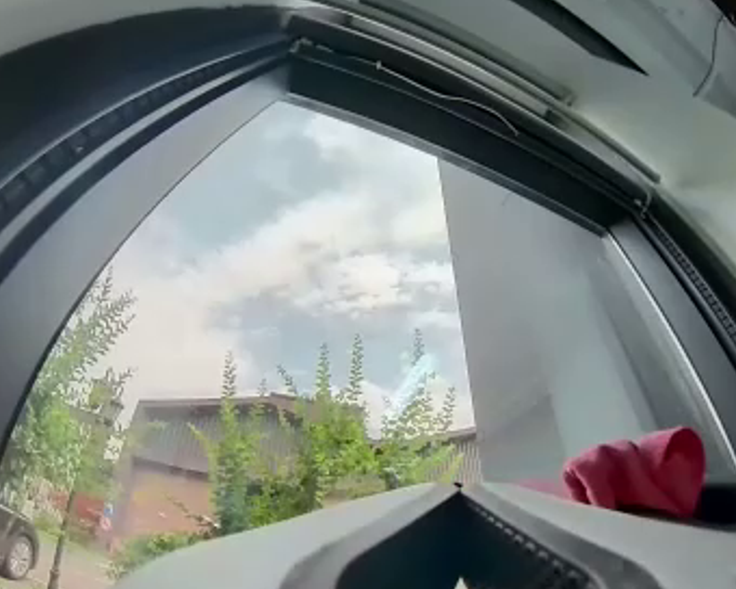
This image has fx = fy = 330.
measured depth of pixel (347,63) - 393 mm
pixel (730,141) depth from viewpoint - 341 mm
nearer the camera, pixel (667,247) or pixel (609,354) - Pixel (667,247)
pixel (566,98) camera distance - 895 mm
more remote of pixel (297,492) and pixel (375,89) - Pixel (297,492)
